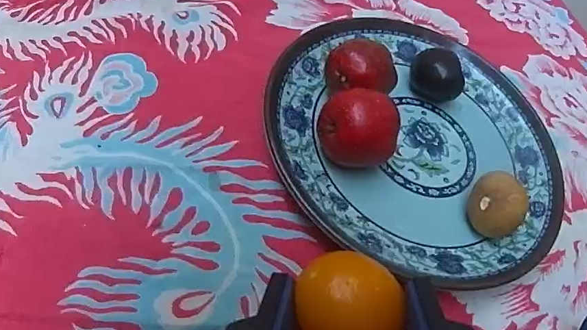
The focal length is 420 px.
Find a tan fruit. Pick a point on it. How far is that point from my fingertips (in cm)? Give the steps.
Where the fingertips would meet: at (343, 288), depth ≈ 13.1 cm
Tan fruit: at (496, 203), depth ≈ 15.7 cm
Forward = object depth − fingertip depth = 15.7 − 13.1 = 2.6 cm
Right of the fingertips ≈ 6.0 cm
Down from the fingertips ≈ -2.5 cm
Distance = √(forward² + right² + down²) = √(2.6² + 6.0² + (-2.5)²) = 7.0 cm
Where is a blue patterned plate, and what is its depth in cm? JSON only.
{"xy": [541, 149], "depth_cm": 20.3}
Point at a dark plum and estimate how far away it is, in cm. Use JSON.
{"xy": [435, 73], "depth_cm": 19.3}
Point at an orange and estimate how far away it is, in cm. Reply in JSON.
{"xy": [351, 303], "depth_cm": 11.0}
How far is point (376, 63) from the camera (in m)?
0.17
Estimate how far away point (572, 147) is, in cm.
23.4
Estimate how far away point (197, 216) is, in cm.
14.4
